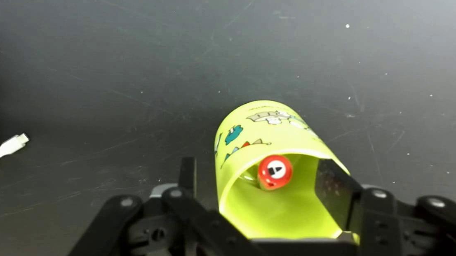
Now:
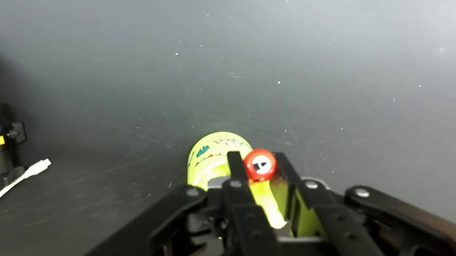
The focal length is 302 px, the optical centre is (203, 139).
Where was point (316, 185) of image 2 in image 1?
on the gripper
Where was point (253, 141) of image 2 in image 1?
[302, 113]
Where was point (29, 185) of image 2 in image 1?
[5, 166]
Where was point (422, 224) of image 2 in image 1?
on the gripper
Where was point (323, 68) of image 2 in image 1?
[417, 3]
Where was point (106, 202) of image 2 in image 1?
[105, 189]
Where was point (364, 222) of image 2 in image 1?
on the gripper
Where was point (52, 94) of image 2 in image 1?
[20, 45]
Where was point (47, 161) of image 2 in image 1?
[23, 138]
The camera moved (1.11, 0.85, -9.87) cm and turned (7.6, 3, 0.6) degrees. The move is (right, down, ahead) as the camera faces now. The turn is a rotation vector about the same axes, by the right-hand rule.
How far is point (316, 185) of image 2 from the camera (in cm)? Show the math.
In image 1: it moves with the camera, so can't triangulate
Depth: about 12.7 cm
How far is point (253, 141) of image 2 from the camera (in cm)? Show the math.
In image 1: (302, 113)
Lens distortion: small
Corrected for the turn = (302, 113) rotated by (-7.6, -3, -0.6) degrees = (284, 152)
Parallax in x = 284 - 253 = 31 px
Pixels from centre = 284 - 203 = 81 px
Depth = (focal length * move right - pixels from centre * move ahead) / parallax = (302 * 1.11 - 81 * (-9.87)) / 31 = (335.22 - (-799.47)) / 31 = 1134.69 / 31 = 36.6 cm
